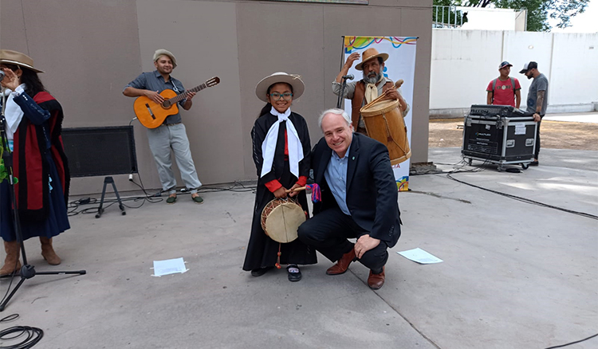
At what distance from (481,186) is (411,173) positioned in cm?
121

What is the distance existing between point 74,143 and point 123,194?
2.99 ft

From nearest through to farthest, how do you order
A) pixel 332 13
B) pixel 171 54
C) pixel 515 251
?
pixel 515 251, pixel 171 54, pixel 332 13

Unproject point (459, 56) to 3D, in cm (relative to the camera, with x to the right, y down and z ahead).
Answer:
(777, -569, 1956)

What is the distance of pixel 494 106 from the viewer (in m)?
7.17

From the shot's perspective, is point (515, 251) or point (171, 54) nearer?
point (515, 251)

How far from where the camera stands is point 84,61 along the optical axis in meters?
5.33

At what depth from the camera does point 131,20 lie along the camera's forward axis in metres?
5.39

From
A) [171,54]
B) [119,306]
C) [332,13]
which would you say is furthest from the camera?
[332,13]

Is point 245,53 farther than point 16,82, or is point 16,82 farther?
point 245,53

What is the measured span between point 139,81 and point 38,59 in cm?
137

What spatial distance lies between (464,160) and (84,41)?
6.76 metres

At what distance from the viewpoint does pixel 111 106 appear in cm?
547

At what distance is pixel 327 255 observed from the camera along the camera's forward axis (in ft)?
10.3

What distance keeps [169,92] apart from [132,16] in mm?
1223

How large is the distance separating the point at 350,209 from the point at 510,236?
2.01 m

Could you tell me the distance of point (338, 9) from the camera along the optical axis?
6180 millimetres

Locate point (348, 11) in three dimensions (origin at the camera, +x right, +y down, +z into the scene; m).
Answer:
(0.75, -2.51, 6.23)

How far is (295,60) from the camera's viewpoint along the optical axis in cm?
611

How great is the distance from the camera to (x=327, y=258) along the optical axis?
11.2 ft

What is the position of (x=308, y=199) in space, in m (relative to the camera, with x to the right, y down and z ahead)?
(0.13, 0.34, 5.43)

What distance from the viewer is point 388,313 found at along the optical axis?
2.56 metres

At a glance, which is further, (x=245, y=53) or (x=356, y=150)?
(x=245, y=53)
